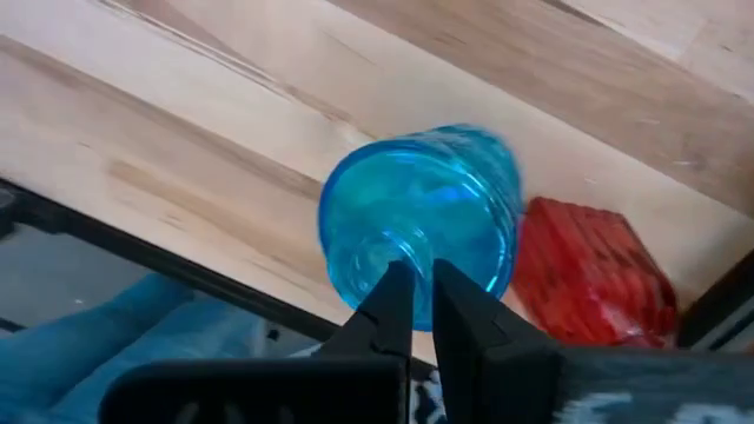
My fingers vs the red vase at (589, 277): how far apart, left to right?
right: 78 millimetres
Need to align with the blue vase at (424, 230): what's my horizontal and vertical correction?
right: 1 millimetre, then up: 11 millimetres
Forward gap along the tool axis between gripper tips and the red vase at (589, 277)?
roughly 48 millimetres
In gripper-forward terms, how far away is the blue vase at (424, 230) from the tips?
roughly 9 millimetres
In the wrist camera, up or down from the end effector centerline, how far is the red vase at (589, 277)?
down: 28 millimetres
